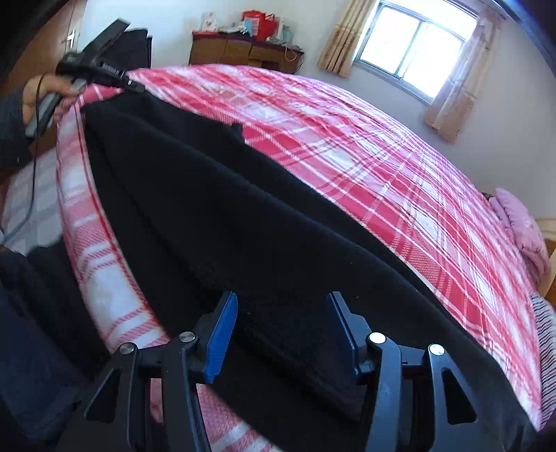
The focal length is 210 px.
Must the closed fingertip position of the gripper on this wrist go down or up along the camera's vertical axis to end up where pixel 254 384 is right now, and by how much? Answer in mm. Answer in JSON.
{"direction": "down", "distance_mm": 44}

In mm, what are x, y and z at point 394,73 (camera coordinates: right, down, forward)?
(1174, -1694, 1452)

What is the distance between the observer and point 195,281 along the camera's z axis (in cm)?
12.7

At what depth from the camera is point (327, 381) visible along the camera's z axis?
0.328 ft

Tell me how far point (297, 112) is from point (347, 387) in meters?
0.445

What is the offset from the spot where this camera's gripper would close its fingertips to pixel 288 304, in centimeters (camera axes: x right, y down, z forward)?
(0.4, 0.2, -0.8)

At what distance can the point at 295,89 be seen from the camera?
567 mm

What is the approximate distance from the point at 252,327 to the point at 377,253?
118mm

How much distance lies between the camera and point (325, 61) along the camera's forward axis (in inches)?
65.28

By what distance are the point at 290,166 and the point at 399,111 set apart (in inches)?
85.75

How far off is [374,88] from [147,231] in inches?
95.13

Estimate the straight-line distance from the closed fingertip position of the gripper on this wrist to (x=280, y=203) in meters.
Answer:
0.064

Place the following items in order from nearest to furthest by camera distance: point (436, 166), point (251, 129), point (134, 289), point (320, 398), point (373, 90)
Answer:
1. point (320, 398)
2. point (134, 289)
3. point (251, 129)
4. point (436, 166)
5. point (373, 90)

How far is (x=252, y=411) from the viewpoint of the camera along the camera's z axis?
0.088 meters

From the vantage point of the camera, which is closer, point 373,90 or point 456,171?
point 456,171

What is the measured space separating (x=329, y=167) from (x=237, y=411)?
27.3 cm

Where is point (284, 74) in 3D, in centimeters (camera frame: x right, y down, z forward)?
(1.9, -67.8, 68.8)

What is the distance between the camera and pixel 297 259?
0.435 ft

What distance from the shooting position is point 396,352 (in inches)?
2.38

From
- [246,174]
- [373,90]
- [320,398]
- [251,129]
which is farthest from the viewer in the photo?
[373,90]

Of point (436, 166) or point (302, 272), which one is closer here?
point (302, 272)

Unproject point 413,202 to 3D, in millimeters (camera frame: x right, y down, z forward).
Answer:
(213, -59, 288)

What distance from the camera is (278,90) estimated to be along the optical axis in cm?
49.0

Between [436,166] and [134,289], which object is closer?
[134,289]

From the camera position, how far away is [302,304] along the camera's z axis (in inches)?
4.81

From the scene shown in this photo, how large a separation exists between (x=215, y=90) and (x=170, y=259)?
39.3 cm

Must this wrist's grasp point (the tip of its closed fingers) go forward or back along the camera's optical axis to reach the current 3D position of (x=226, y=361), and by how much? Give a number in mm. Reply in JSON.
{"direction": "back", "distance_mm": 25}
